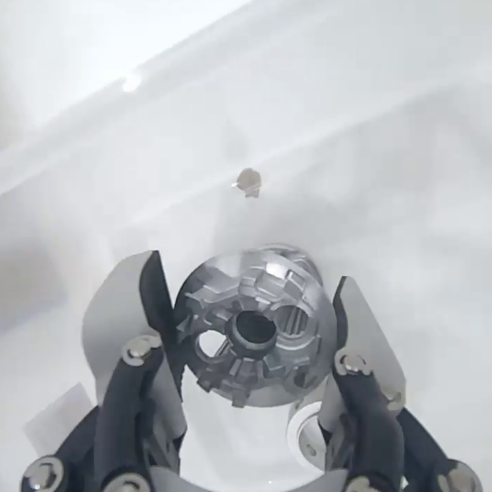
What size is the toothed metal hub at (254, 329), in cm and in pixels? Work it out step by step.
Physical size ≈ 5.2 cm
Edges: (181, 344), (334, 313)
Apparent size = √((334 − 181)² + (344 − 313)²) = 156 px
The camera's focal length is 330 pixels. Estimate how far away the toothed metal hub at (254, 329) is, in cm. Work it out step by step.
Depth = focal length × physical size ÷ apparent size = 330 × 5.2 ÷ 156 = 11.0 cm
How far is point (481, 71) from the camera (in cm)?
11.8
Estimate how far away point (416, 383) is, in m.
0.16
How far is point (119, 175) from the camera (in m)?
0.16
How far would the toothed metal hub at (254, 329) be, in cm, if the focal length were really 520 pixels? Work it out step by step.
Depth = focal length × physical size ÷ apparent size = 520 × 5.2 ÷ 156 = 17.3 cm
